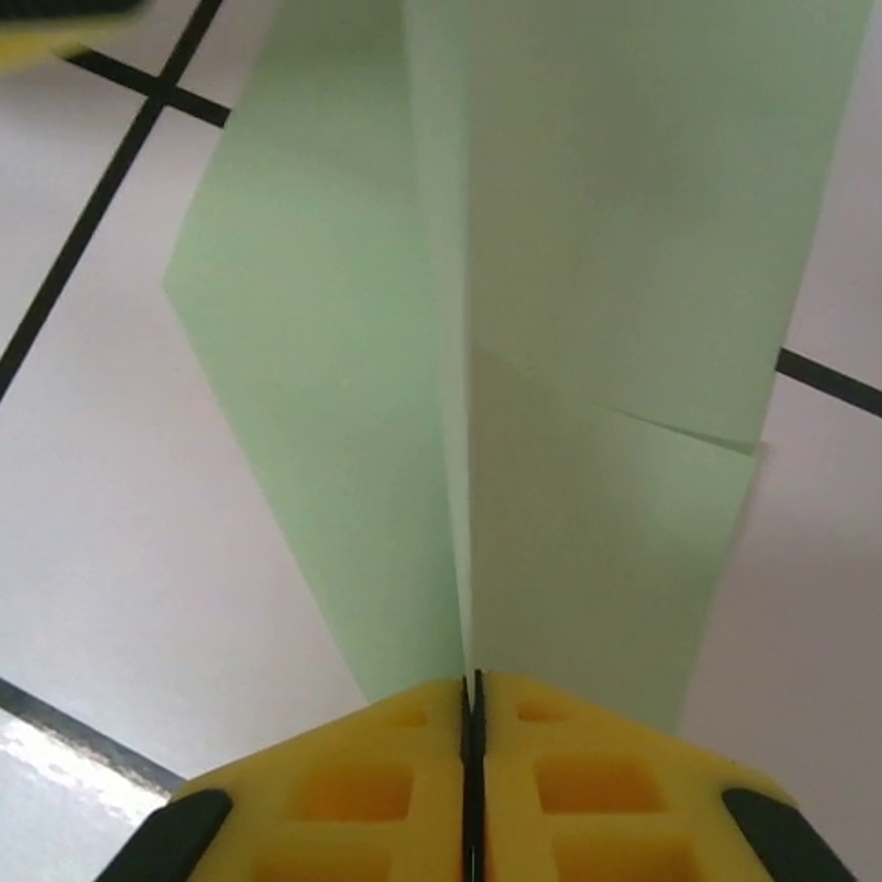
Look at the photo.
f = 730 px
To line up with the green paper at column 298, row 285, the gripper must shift left.
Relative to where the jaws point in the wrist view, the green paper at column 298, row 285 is 4 centimetres up.
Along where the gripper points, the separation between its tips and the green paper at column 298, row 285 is 5 centimetres.
